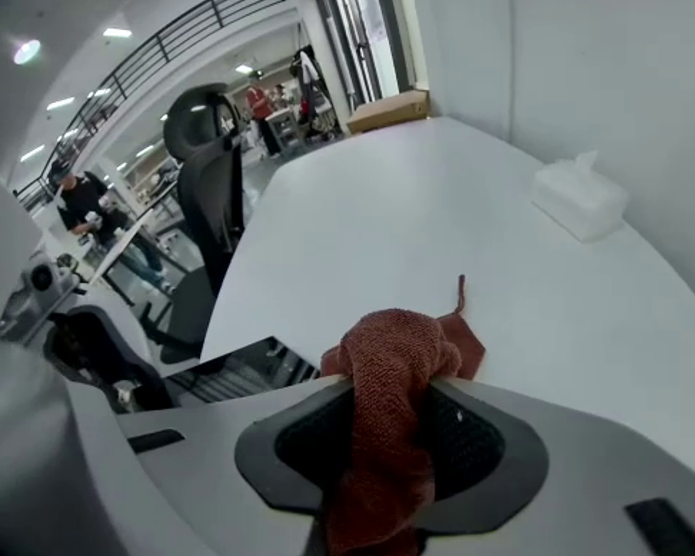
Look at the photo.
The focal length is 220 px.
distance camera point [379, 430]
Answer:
~7.9 cm
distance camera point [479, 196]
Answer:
~25.9 cm
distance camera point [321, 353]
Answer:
~20.0 cm
